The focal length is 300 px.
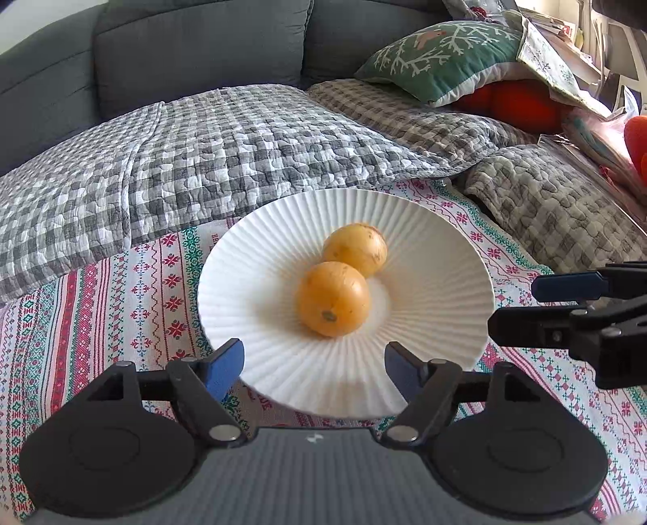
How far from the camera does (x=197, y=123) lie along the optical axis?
0.427m

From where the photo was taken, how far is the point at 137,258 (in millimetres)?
268

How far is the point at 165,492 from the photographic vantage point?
3.9 cm

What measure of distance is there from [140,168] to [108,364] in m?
0.230

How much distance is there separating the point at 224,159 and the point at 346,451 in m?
0.322

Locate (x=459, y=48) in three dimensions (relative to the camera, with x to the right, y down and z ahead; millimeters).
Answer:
(240, -378, 349)

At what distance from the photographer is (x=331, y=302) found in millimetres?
192

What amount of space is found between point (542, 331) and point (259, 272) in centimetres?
19.5

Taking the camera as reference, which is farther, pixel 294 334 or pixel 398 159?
pixel 398 159

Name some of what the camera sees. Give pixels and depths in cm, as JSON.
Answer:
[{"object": "green snowflake cushion", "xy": [441, 57], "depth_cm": 36.8}, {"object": "white ribbed plate", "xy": [425, 250], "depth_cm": 24.2}]

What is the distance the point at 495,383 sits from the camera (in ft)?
0.243

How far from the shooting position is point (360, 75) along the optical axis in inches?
24.84

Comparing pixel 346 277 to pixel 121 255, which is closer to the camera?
pixel 346 277

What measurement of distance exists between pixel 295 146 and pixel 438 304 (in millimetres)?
237

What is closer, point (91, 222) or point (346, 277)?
point (346, 277)

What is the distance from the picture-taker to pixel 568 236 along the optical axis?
24.3cm

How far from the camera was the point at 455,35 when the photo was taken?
1.173 feet

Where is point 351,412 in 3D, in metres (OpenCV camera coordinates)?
(0.019, 0.069, 0.140)
